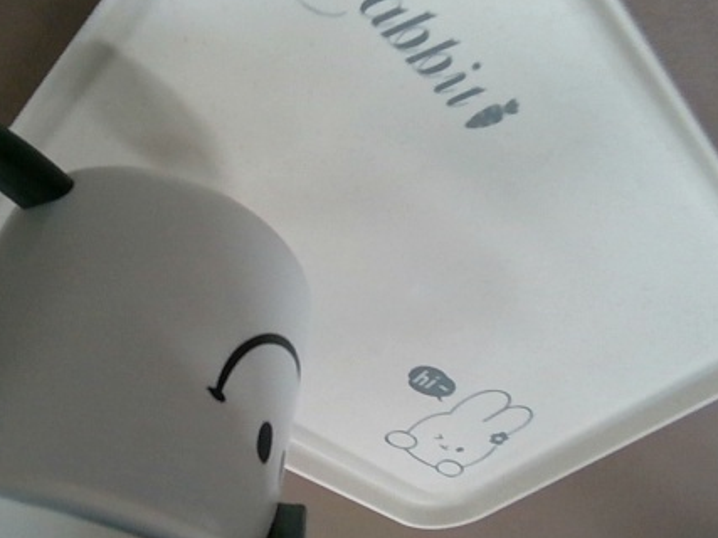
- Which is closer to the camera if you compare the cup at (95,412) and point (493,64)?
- the cup at (95,412)
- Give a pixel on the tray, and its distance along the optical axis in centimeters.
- (496,194), 24.0 cm
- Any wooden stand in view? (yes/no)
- no
